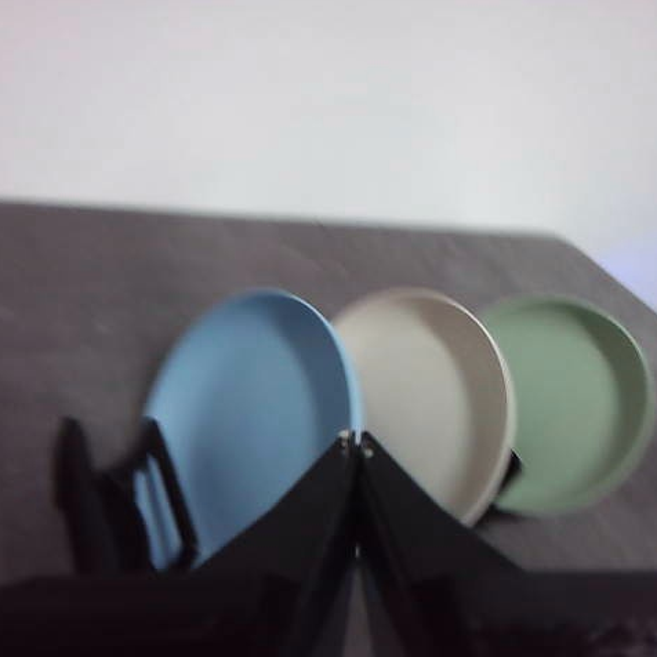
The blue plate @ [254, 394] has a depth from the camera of forty-three centimetres.
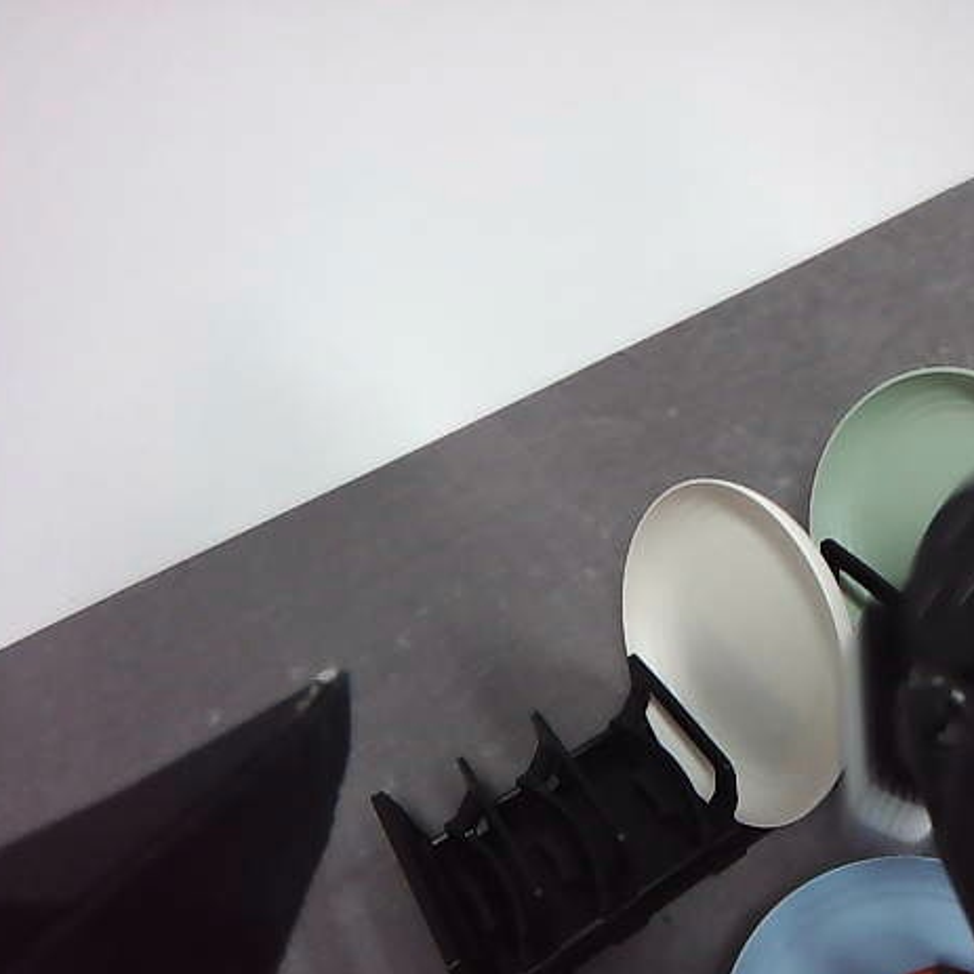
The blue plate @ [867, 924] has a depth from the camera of fifty-one centimetres.
